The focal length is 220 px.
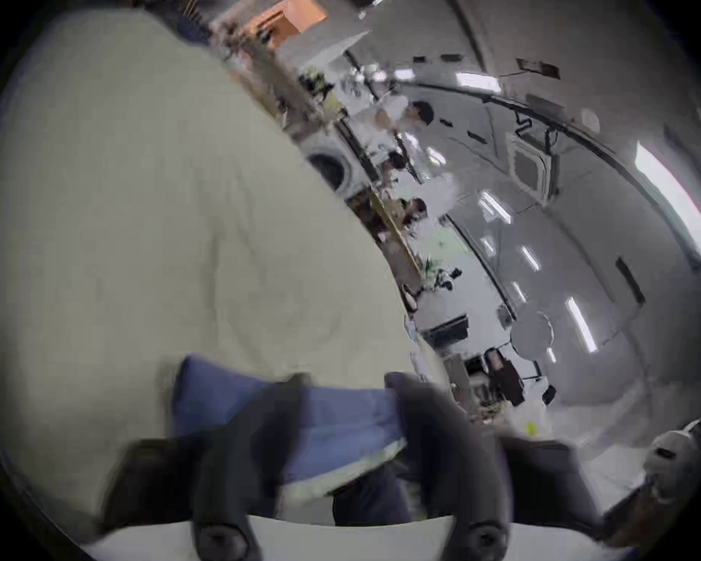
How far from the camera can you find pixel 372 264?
1101 millimetres

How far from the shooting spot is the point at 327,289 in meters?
0.468

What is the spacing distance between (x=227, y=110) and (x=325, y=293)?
0.516 metres

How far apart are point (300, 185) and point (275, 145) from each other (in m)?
0.167

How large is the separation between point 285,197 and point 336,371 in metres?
0.398

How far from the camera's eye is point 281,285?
320mm

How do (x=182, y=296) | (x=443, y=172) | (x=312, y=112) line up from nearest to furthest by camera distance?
(x=182, y=296), (x=312, y=112), (x=443, y=172)

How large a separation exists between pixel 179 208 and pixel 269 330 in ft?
0.609

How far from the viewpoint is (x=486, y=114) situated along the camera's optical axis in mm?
4683

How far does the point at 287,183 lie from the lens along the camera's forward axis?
527 millimetres

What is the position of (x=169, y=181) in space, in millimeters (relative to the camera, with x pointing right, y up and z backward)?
(-213, 117, -179)

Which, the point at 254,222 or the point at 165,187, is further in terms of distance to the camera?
the point at 254,222

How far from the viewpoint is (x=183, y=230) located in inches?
7.31

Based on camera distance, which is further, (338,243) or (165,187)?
(338,243)

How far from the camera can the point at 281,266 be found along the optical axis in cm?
34.3

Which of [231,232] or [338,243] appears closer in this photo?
[231,232]

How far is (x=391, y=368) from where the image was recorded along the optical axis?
640 mm

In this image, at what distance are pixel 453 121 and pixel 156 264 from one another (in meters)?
10.408

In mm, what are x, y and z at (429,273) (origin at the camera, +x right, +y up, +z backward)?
(1735, 148, -4545)

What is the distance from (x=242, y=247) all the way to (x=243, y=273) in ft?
0.139

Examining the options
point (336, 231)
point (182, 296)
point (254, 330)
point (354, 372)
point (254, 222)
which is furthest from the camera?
point (336, 231)

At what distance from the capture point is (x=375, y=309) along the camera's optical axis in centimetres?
76.9

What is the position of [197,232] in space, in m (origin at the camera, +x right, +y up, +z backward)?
(-0.175, 0.055, -0.204)
